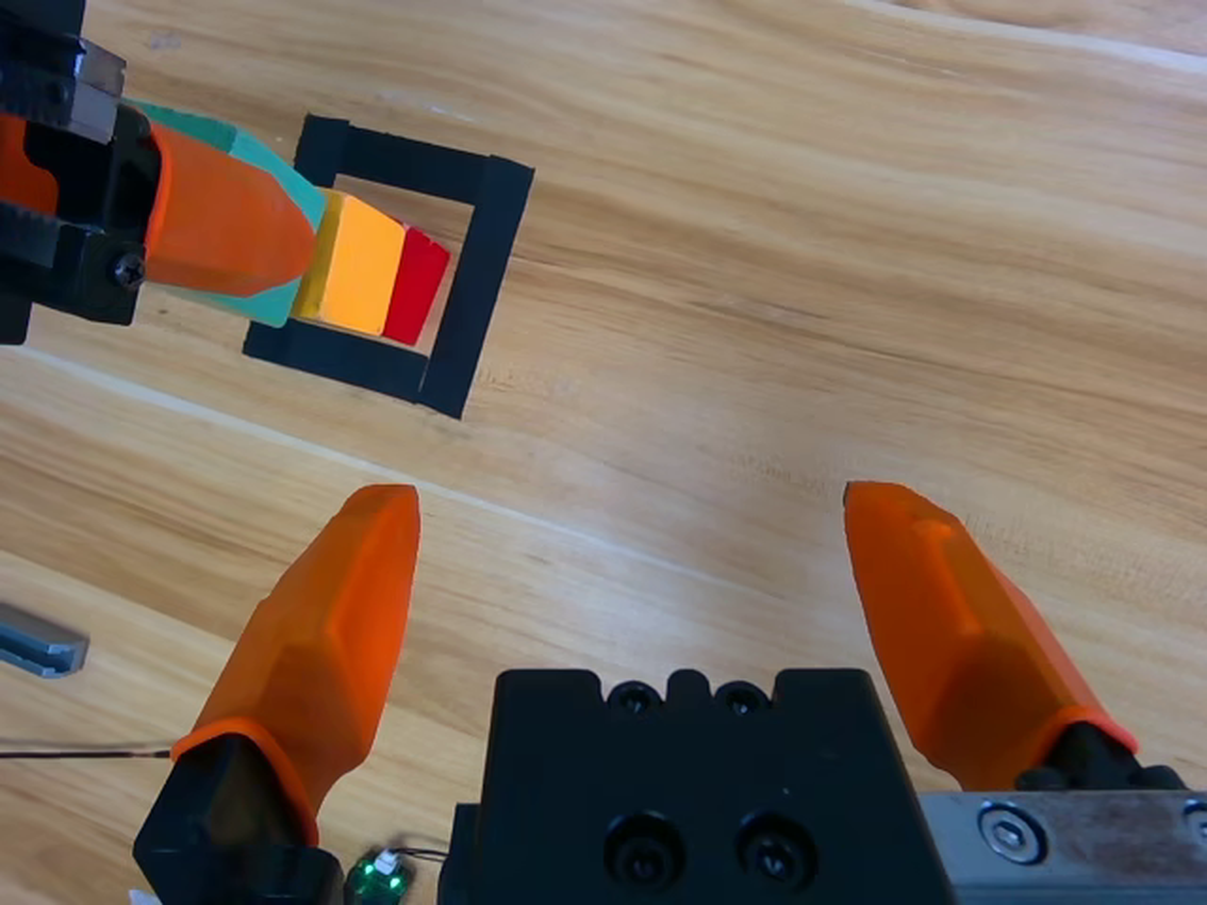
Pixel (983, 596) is 16.7 centimeters above the table.
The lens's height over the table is 27.9 centimeters.
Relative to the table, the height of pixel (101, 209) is 16.5 centimeters.
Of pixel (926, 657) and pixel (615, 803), pixel (926, 657) is lower.
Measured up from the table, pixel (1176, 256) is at 0.0 centimeters.
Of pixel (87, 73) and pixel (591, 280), pixel (87, 73) is higher.
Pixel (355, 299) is 6.3 centimeters above the table.
